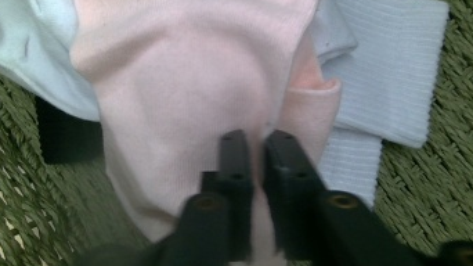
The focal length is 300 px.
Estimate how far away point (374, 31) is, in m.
0.14
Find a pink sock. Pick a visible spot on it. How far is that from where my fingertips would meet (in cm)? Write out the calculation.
Where the fingertips would meet: pixel (252, 154), depth ~ 11.2 cm
Pink sock: pixel (194, 56), depth ~ 9.2 cm
Ahead = object depth - fingertip depth = 9.2 - 11.2 = -2.0 cm
Right of the fingertips ~ -1.9 cm
Down from the fingertips ~ -3.1 cm
Distance = sqrt(ahead**2 + right**2 + down**2) = sqrt((-2.0)**2 + (-1.9)**2 + (-3.1)**2) = 4.1 cm
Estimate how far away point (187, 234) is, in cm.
6.0
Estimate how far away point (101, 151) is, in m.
0.15
